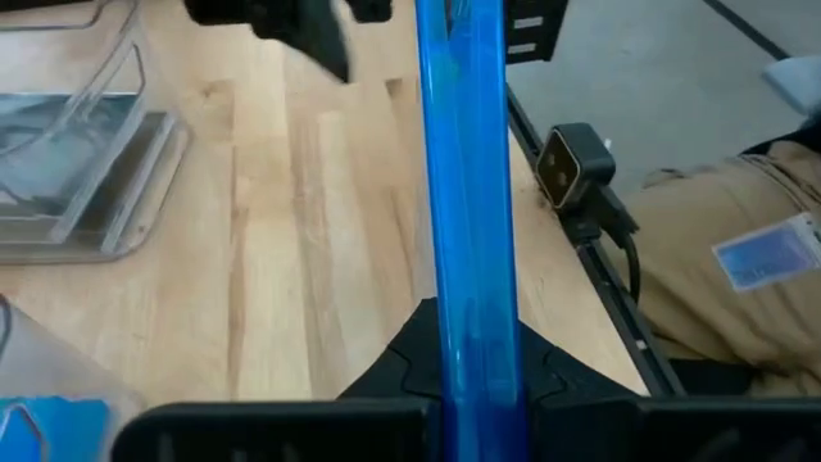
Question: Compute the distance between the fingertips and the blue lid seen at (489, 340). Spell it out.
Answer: five centimetres

